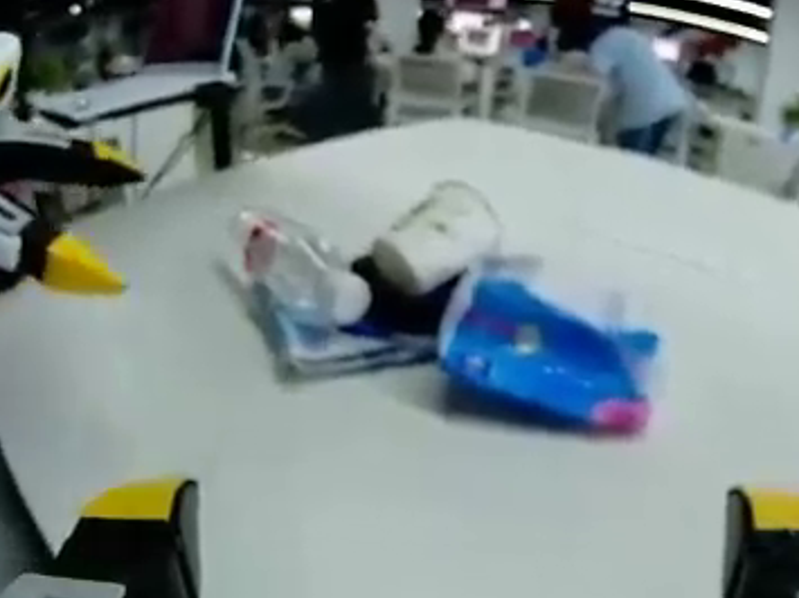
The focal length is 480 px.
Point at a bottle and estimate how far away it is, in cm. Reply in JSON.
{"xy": [304, 273], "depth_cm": 31.9}
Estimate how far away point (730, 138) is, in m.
2.656
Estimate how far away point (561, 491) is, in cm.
22.7
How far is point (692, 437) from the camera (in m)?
0.263
